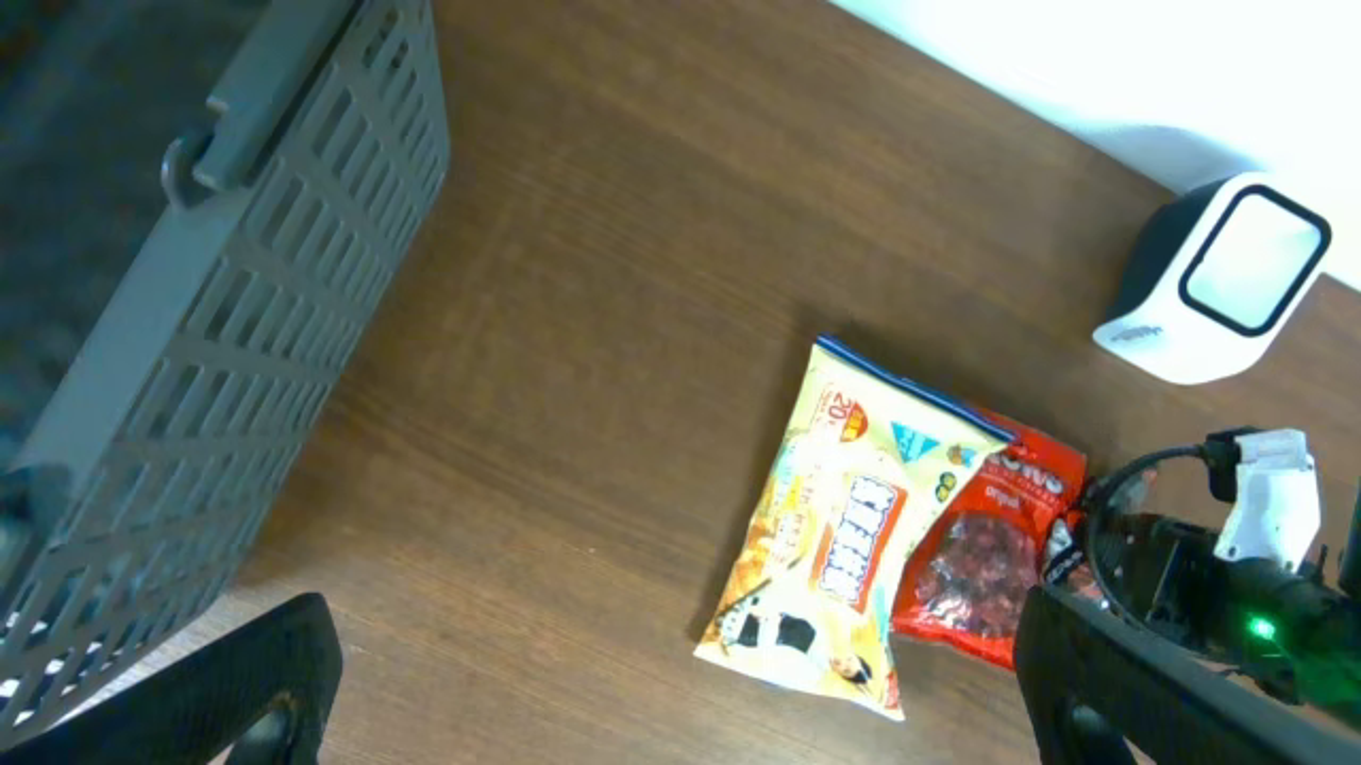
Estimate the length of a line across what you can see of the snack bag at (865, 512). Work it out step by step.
True span ≈ 20.5 cm
Opposite edges: (796, 690), (915, 385)
Span in pixels = √((915 − 796)² + (690 − 385)²) = 327 px
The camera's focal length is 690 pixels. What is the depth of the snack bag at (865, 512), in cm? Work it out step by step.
Distance from the camera = focal length × true span ÷ span in pixels = 690 × 20.5 ÷ 327 = 43.3 cm
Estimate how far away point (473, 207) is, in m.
0.460
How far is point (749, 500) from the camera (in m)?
0.465
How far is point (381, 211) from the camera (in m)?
0.352
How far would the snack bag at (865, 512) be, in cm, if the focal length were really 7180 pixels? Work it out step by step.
Distance from the camera = focal length × true span ÷ span in pixels = 7180 × 20.5 ÷ 327 = 450.1 cm
